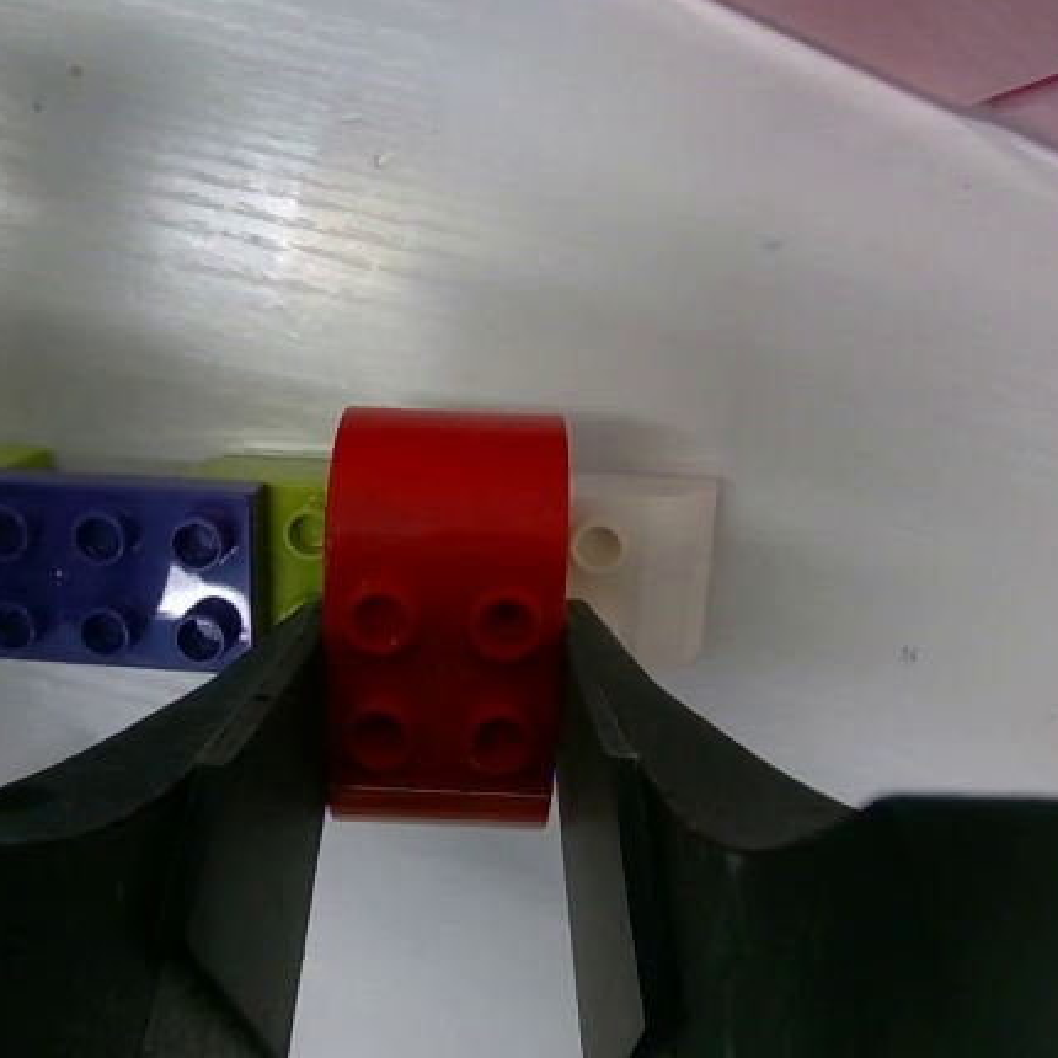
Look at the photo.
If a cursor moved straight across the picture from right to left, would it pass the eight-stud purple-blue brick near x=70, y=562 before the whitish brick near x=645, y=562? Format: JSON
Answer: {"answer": "no"}
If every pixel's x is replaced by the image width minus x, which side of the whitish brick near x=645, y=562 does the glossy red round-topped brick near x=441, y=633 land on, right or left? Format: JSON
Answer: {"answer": "right"}
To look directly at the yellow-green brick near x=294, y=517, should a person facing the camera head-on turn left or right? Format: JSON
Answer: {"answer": "right"}
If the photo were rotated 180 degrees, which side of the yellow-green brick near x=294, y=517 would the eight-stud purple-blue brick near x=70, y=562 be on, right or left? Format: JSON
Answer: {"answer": "right"}
